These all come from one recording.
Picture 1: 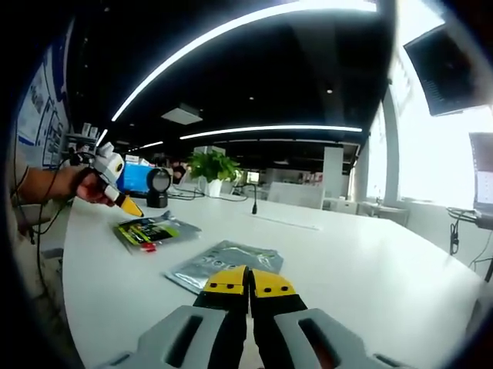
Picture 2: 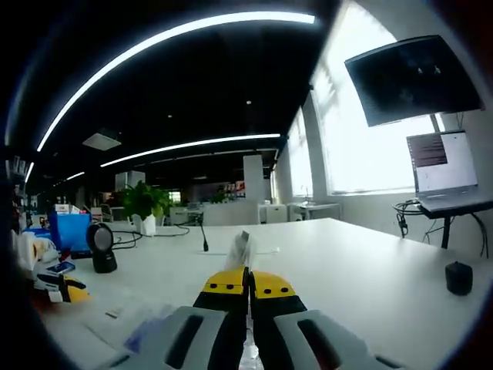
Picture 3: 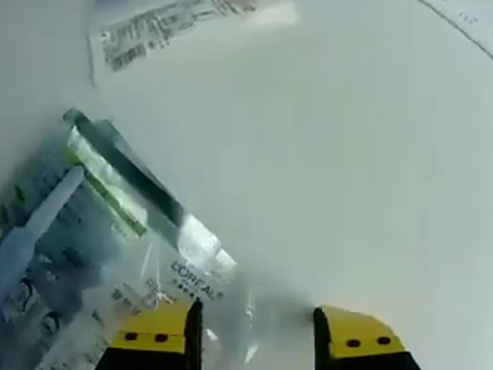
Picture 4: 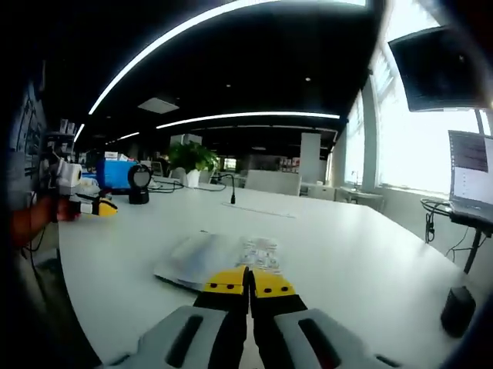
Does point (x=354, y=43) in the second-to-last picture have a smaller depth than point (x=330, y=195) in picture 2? yes
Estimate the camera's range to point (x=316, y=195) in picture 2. about 2.44 metres
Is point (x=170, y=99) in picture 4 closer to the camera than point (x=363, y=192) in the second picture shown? no
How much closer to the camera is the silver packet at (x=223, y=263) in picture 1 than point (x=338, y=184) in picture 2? 1.59 metres
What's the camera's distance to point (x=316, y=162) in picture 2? about 2.35 metres
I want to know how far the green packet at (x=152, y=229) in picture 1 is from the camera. about 0.24 metres
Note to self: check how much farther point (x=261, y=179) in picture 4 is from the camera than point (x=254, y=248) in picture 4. about 1.07 metres
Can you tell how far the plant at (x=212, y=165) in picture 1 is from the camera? about 1.00 metres
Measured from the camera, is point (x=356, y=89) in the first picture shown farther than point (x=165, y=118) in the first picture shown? no
